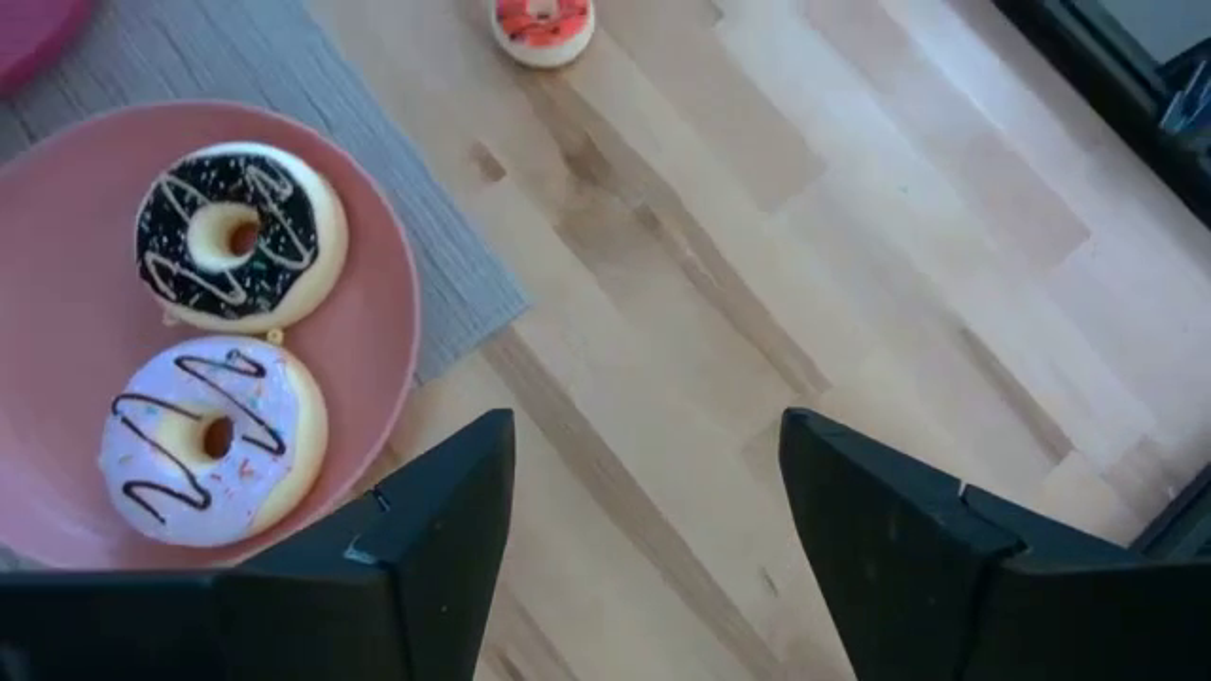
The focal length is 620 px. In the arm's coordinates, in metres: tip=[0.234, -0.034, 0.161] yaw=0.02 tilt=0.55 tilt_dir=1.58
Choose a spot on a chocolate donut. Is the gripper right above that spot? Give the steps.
Chocolate donut: at (239, 226)
Where the gripper would land: (624, 457)
Offset right in the image ≈ -0.164 m
Offset up in the image ≈ 0.094 m
Image right, in the arm's axes = (cos(yaw), sin(yaw)) = (cos(0.02), sin(0.02)) = (1.000, 0.020)
Image up, in the arm's axes = (-sin(yaw), cos(yaw)) = (-0.020, 1.000)
Move = offset right · image right + offset up · image up = -0.164 · (1.000, 0.020) + 0.094 · (-0.020, 1.000) = (-0.166, 0.091) m
New position = tip + move = (0.234, -0.034) + (-0.166, 0.091) = (0.068, 0.057) m
Length of the move = √((-0.166)² + 0.091²) = 0.189 m
Lined up (within 0.02 m)? 0.189 ≥ 0.02, so no
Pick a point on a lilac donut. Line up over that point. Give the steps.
Lilac donut: at (209, 436)
Where the gripper would land: (624, 457)
Offset right in the image ≈ -0.164 m
Offset up in the image ≈ 0.006 m
Image right, in the arm's axes = (cos(yaw), sin(yaw)) = (cos(0.02), sin(0.02)) = (1.000, 0.020)
Image up, in the arm's axes = (-sin(yaw), cos(yaw)) = (-0.020, 1.000)
Move = offset right · image right + offset up · image up = -0.164 · (1.000, 0.020) + 0.006 · (-0.020, 1.000) = (-0.164, 0.003) m
New position = tip + move = (0.234, -0.034) + (-0.164, 0.003) = (0.070, -0.031) m
Length of the move = √((-0.164)² + 0.003²) = 0.164 m
Lined up before the move (within 0.02 m)? 0.164 ≥ 0.02, so no
